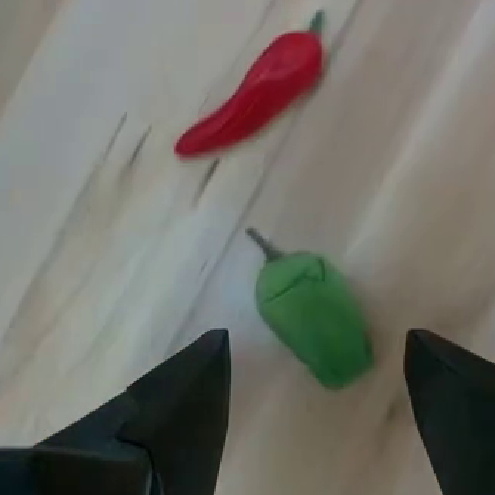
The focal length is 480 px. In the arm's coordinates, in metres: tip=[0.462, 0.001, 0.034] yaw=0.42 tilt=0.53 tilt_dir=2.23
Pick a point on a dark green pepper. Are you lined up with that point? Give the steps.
Dark green pepper: at (309, 311)
Spot straight below the gripper: (321, 353)
Offset right in the image: about -0.003 m
Offset up in the image: about 0.011 m
Image right, in the arm's axes = (cos(yaw), sin(yaw)) = (cos(0.42), sin(0.42)) = (0.913, 0.408)
Image up, in the arm's axes = (-sin(yaw), cos(yaw)) = (-0.408, 0.913)
Move = offset right * image right + offset up * image up = -0.003 * (0.913, 0.408) + 0.011 * (-0.408, 0.913) = (-0.007, 0.009) m
New position = tip + move = (0.462, 0.001) + (-0.007, 0.009) = (0.455, 0.010) m
Length of the move = sqrt((-0.007)^2 + 0.009^2) = 0.011 m
Lined up (within 0.02 m)? 0.011 < 0.02, so yes
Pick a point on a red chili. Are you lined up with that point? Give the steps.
Red chili: at (284, 74)
Spot straight below the gripper: (321, 353)
Offset right in the image: about -0.009 m
Offset up in the image: about 0.082 m
Image right, in the arm's axes = (cos(yaw), sin(yaw)) = (cos(0.42), sin(0.42)) = (0.913, 0.408)
Image up, in the arm's axes = (-sin(yaw), cos(yaw)) = (-0.408, 0.913)
Move = offset right * image right + offset up * image up = -0.009 * (0.913, 0.408) + 0.082 * (-0.408, 0.913) = (-0.042, 0.071) m
New position = tip + move = (0.462, 0.001) + (-0.042, 0.071) = (0.420, 0.072) m
Length of the move = sqrt((-0.042)^2 + 0.071^2) = 0.082 m
Lined up (within 0.02 m)? 0.082 >= 0.02, so no
